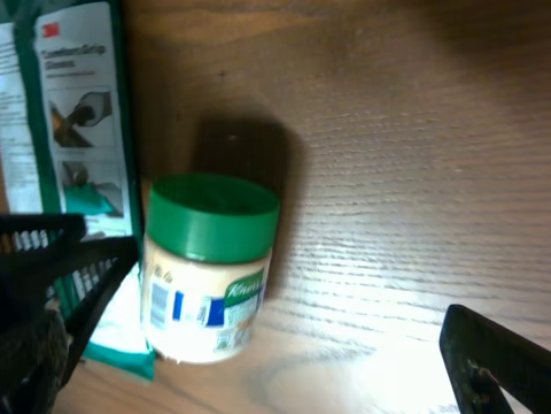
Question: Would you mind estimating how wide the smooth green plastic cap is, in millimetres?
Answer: 60

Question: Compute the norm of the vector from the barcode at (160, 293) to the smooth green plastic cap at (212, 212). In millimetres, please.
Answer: 48

